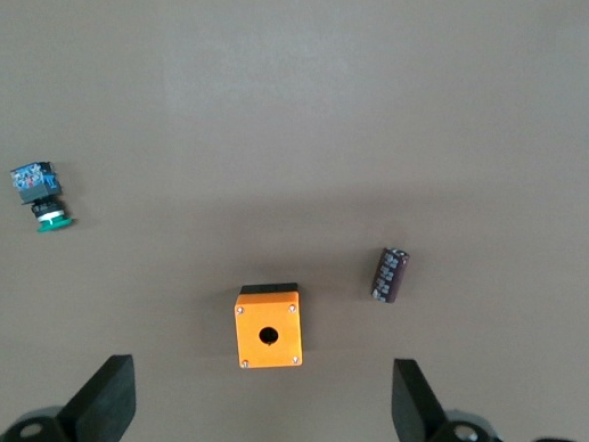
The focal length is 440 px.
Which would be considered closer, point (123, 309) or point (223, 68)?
point (223, 68)

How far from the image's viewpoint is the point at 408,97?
19.86 inches

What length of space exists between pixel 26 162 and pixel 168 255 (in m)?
0.20

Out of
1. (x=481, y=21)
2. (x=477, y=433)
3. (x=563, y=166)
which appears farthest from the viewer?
(x=563, y=166)

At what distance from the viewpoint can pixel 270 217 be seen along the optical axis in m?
0.54

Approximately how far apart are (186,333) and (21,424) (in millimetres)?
476

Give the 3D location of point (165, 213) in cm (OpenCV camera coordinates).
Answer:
(-15.6, -0.9, 53.6)

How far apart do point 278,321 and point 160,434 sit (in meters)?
0.27

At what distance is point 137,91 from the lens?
50.4 cm

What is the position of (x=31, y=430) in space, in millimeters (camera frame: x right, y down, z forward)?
(-65, 51, 109)

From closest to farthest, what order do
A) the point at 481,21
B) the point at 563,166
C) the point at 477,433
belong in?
the point at 477,433
the point at 481,21
the point at 563,166

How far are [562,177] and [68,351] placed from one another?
65.9 centimetres

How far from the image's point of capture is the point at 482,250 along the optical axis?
546mm

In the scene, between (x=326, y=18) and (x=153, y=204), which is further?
(x=153, y=204)

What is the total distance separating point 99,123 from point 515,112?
1.597ft

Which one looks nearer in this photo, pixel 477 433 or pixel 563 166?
pixel 477 433

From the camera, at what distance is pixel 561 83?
50.0cm

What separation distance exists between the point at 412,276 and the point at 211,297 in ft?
0.84

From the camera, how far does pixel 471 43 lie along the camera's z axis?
491 mm

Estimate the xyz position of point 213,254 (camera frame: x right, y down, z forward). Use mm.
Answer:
(-100, 41, 548)

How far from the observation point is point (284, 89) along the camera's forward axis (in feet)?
1.65

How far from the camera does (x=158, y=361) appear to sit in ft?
1.91

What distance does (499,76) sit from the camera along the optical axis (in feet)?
1.64
